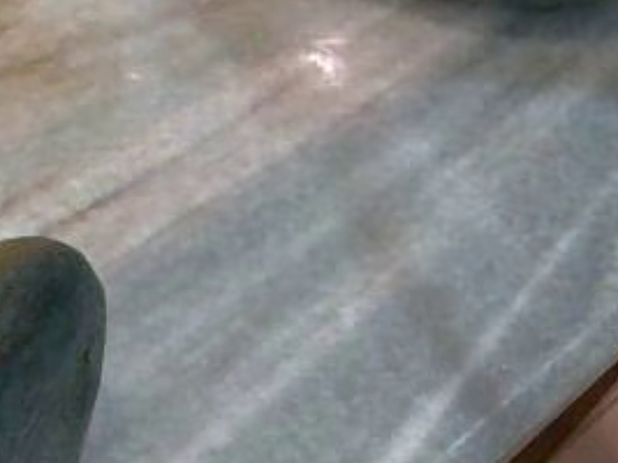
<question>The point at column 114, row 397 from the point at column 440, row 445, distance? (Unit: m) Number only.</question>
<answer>0.054</answer>
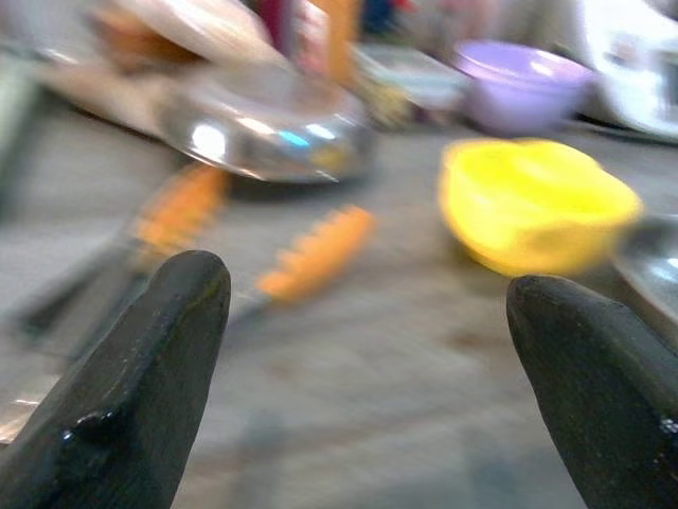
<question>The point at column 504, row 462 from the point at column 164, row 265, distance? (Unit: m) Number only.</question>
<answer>0.143</answer>
